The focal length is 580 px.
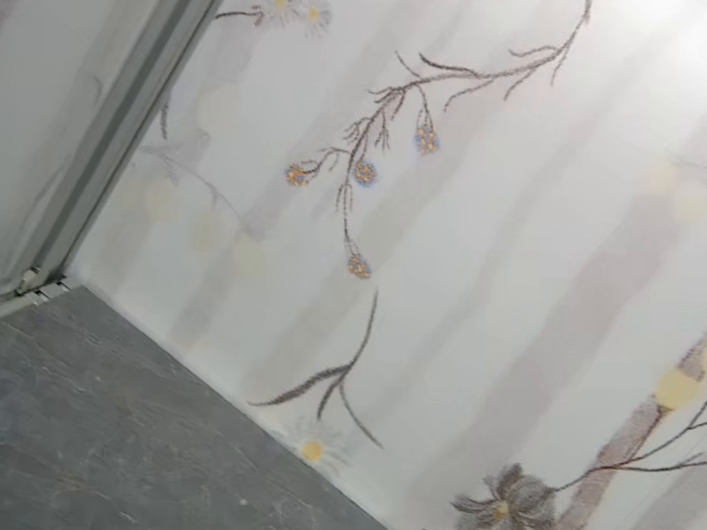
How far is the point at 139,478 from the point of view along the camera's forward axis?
1.328 ft

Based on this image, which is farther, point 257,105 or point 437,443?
point 437,443

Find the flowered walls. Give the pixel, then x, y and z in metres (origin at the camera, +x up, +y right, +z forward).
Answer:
(504,113), at (0.122, 0.131, 0.494)

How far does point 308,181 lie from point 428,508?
1.069 ft

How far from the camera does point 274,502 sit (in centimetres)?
47.4

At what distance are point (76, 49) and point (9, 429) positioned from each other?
0.846ft

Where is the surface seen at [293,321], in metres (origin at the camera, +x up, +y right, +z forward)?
(-0.051, -0.056, 0.551)

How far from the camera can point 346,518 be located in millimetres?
519

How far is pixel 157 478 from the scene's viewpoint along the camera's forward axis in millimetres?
415

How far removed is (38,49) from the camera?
40.2 cm

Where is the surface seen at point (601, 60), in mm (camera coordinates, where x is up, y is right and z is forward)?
(159, 207, 477)

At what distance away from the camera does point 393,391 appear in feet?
1.835

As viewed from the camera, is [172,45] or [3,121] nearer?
[3,121]

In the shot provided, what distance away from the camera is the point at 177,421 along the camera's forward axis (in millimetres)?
471

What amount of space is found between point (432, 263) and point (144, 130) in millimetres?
283

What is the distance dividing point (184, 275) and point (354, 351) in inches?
6.89

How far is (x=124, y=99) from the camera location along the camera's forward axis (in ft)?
1.679

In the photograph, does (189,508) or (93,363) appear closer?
(189,508)
